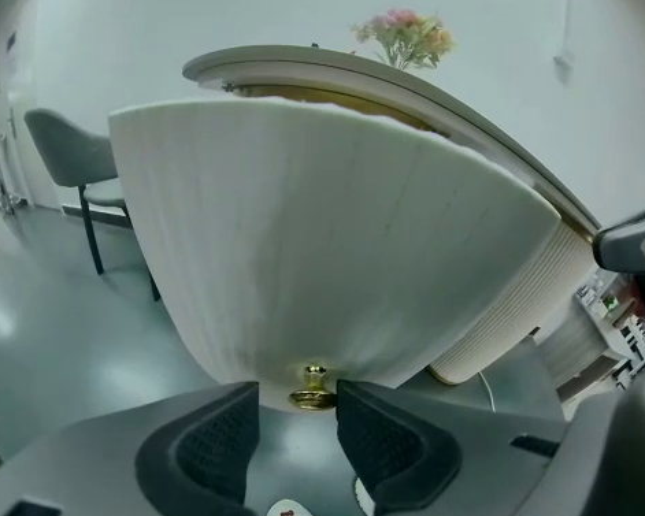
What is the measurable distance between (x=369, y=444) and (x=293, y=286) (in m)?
0.069

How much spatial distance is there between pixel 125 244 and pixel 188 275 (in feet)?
4.938

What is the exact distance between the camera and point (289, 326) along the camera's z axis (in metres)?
0.083

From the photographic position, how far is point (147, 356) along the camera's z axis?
552 millimetres

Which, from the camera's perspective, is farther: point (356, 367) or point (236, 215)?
point (356, 367)

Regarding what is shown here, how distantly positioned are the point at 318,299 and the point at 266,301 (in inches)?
0.81

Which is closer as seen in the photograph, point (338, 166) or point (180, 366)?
point (338, 166)

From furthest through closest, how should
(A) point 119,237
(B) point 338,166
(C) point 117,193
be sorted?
(A) point 119,237 > (C) point 117,193 > (B) point 338,166

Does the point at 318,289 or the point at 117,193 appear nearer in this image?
the point at 318,289

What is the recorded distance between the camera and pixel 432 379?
0.758 m

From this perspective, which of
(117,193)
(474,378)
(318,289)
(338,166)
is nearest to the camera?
(338,166)

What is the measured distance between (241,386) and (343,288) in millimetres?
62

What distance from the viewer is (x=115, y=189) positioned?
54.9cm

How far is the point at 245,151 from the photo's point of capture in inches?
2.01

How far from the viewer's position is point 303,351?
8.9cm

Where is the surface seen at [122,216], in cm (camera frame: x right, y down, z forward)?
(-139.3, -33.4, 108.1)

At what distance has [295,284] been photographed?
0.072 metres

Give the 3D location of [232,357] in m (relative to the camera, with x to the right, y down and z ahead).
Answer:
(-0.047, 0.052, 0.094)

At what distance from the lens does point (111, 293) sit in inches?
27.52

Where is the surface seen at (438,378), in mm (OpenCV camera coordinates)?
(507, 495, 743)

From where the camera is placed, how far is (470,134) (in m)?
0.221

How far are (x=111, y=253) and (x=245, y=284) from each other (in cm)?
149.1
